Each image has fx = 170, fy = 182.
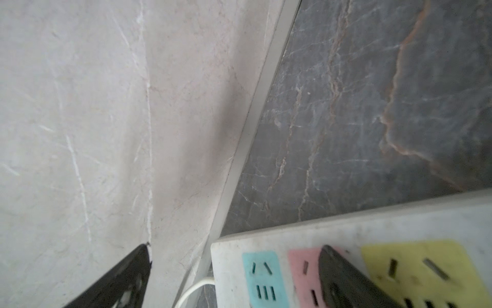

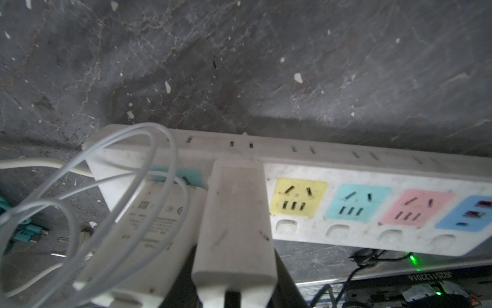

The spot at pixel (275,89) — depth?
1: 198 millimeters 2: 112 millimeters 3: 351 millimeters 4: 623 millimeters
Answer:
2
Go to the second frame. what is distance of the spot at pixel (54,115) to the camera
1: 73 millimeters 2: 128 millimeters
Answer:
2
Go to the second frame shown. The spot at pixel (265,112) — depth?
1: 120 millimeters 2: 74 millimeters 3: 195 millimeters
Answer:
1
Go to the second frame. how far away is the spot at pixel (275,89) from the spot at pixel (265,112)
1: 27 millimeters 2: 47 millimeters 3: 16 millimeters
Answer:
3
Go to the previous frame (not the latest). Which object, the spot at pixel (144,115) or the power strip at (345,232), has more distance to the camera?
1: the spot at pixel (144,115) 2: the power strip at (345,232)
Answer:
1
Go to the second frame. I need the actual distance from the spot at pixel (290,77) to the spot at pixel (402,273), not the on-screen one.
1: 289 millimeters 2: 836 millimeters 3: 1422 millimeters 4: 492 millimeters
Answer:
1
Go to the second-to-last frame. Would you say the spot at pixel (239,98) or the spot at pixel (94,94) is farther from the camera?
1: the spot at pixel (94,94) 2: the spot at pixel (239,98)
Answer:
2
